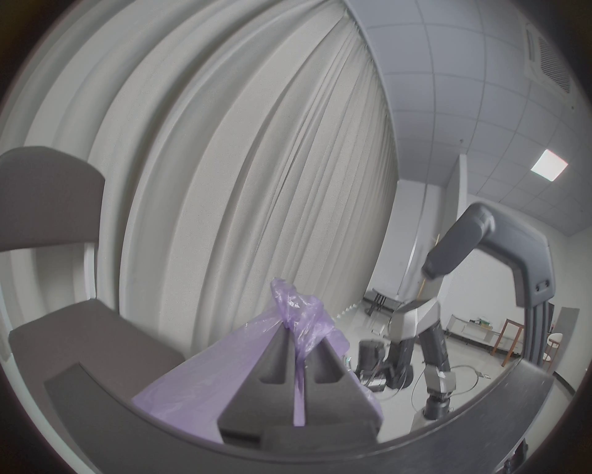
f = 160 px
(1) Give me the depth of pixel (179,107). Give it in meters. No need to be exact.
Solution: 0.29 m
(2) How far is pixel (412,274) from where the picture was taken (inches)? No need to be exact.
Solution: 101 in
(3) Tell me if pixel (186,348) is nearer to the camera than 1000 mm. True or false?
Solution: true
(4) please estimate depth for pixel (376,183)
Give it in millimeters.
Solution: 1667 mm
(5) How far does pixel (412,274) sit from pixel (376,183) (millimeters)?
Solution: 2053 mm
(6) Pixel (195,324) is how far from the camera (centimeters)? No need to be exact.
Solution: 49 cm
